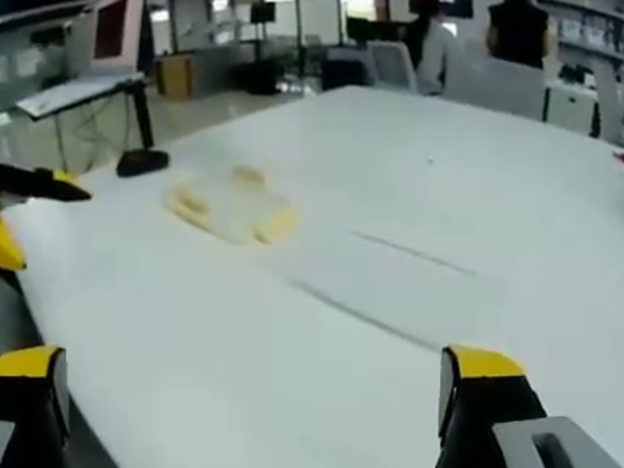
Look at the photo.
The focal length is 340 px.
Query: Less than 0.2 m between the lens and the counter at column 408, row 326? Return a boolean.
Result: False
Query: Pick the nearer of the point at column 484, row 186 and the point at column 349, row 371.
Result: The point at column 349, row 371
Query: Find the depth of the point at column 528, row 163.
Result: 0.575 m
Query: Say how far the counter at column 408, row 326 is from the point at column 68, row 192.
Result: 0.337 m
Query: Based on this photo, what's the distance between the point at column 484, row 186 and the point at column 128, row 47?
Result: 0.773 m
